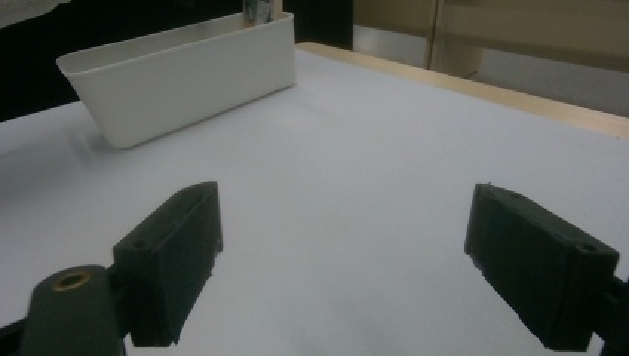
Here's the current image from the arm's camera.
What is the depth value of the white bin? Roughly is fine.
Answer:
approx. 353 mm
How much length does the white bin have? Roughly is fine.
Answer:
approx. 254 mm
